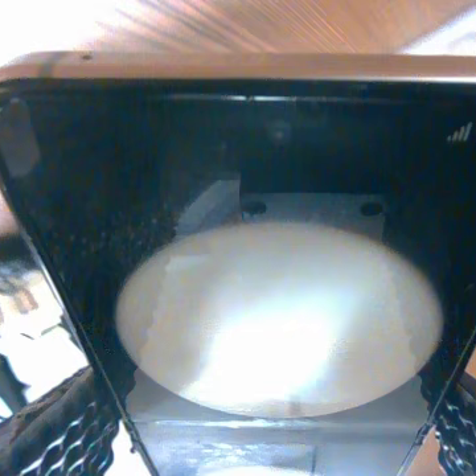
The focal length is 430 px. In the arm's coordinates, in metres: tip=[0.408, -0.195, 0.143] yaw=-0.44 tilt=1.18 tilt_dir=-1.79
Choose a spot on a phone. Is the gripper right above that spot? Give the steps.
Phone: pixel (282, 205)
Where the gripper would land: (280, 390)
Gap right in the image ≈ 0.020 m
Gap up in the image ≈ 0.031 m
Image right, in the arm's axes = (cos(yaw), sin(yaw)) = (cos(-0.44), sin(-0.44)) = (0.905, -0.426)
Image up, in the arm's axes = (-sin(yaw), cos(yaw)) = (0.426, 0.905)
Move = gap right · image right + gap up · image up = 0.020 · (0.905, -0.426) + 0.031 · (0.426, 0.905) = (0.031, 0.020) m
Target = tip + move = (0.408, -0.195) + (0.031, 0.020) = (0.439, -0.175) m
Distance to move = √(0.031² + 0.020²) = 0.037 m
Lined up (within 0.02 m)? 0.037 ≥ 0.02, so no
